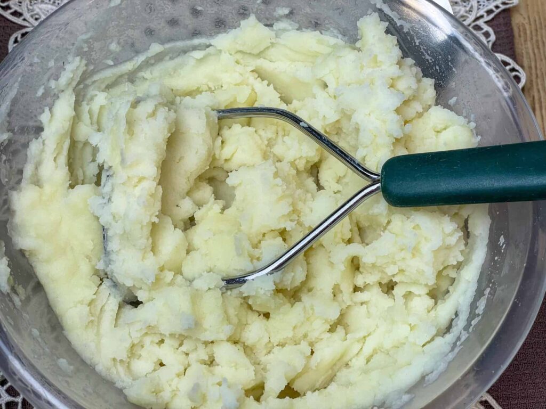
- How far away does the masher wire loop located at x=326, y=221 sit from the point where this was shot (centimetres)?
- approx. 36.0 centimetres
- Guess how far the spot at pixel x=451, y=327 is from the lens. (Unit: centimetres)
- approx. 36.9 centimetres
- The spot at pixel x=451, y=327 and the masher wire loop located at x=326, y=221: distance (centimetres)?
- approx. 8.2 centimetres
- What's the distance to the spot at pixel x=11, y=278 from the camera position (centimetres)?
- approx. 35.3 centimetres
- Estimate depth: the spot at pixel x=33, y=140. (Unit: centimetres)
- approx. 37.3 centimetres
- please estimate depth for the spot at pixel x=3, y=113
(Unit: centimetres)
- approx. 36.3 centimetres
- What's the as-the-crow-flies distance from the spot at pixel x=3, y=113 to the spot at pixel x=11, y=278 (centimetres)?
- approx. 8.1 centimetres
